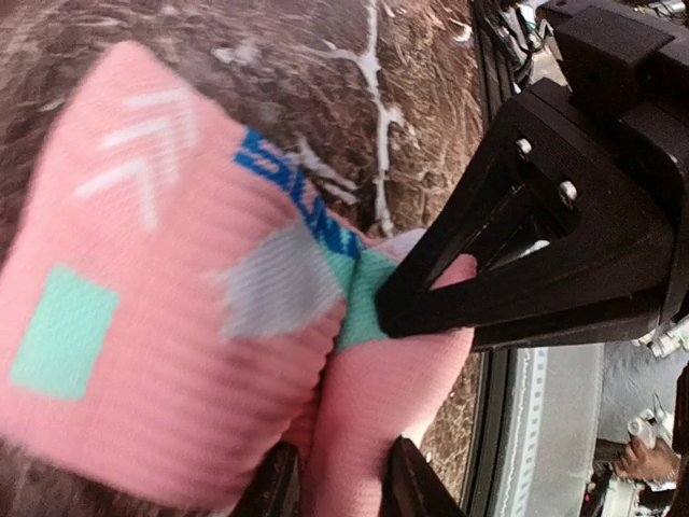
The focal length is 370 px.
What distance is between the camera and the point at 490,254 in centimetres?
10.7

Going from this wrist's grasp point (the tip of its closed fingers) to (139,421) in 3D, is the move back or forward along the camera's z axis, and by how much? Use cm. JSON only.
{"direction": "back", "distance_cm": 3.1}

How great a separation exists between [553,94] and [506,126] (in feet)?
0.058

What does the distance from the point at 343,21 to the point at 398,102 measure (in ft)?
0.159

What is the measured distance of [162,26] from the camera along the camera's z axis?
0.091 m

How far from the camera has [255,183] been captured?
76mm

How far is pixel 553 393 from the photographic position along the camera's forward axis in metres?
0.285

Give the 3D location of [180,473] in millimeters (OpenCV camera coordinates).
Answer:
(-32, 44, 63)

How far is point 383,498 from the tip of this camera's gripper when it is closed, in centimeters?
1.7

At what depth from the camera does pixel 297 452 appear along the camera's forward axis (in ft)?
0.278

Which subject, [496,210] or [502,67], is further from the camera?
[502,67]

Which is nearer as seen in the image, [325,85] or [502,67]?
[325,85]

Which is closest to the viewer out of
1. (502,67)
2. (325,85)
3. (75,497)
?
(75,497)

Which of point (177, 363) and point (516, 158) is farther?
point (516, 158)

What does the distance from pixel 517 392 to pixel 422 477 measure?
19.6 centimetres

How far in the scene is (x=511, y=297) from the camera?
0.075 meters

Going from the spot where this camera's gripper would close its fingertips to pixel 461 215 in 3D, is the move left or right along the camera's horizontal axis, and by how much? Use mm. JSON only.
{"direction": "right", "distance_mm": 31}

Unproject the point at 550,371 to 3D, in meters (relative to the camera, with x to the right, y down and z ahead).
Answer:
(0.189, 0.097, 0.278)

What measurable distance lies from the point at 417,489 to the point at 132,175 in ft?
0.268

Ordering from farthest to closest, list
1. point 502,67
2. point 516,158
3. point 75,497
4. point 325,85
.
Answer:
1. point 502,67
2. point 325,85
3. point 516,158
4. point 75,497

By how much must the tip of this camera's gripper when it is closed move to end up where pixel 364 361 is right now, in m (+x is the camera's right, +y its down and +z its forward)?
(0.005, -0.025, 0.004)

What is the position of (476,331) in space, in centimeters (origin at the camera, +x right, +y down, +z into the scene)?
(4.0, 2.0, 10.0)

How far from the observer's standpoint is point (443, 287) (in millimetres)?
90

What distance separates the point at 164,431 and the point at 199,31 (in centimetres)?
11.5

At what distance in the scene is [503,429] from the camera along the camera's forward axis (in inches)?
8.36

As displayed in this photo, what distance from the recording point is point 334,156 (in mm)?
134

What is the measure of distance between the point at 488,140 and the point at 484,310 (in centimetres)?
4.8
